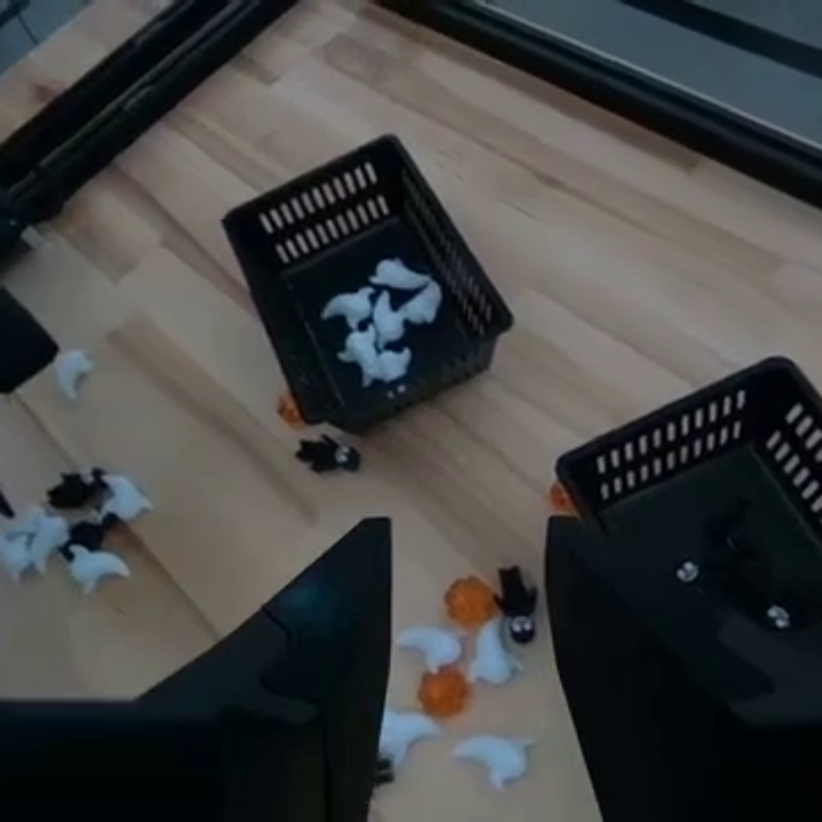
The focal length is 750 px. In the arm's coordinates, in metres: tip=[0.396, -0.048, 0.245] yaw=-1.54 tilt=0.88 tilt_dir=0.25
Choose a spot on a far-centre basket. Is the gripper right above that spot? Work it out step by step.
Far-centre basket: at (368, 284)
Spot straight below the gripper: (567, 720)
Offset right in the image: about -0.092 m
Offset up in the image: about 0.246 m
Image right, in the arm's axes = (cos(yaw), sin(yaw)) = (cos(-1.54), sin(-1.54)) = (0.031, -1.000)
Image up, in the arm's axes = (-sin(yaw), cos(yaw)) = (1.000, 0.031)
Move = offset right * image right + offset up * image up = -0.092 * (0.031, -1.000) + 0.246 * (1.000, 0.031) = (0.243, 0.100) m
Goal = tip + move = (0.396, -0.048) + (0.243, 0.100) = (0.639, 0.052) m
Length of the move = sqrt(0.243^2 + 0.100^2) = 0.263 m
Lined up (within 0.02 m)? 0.263 >= 0.02, so no
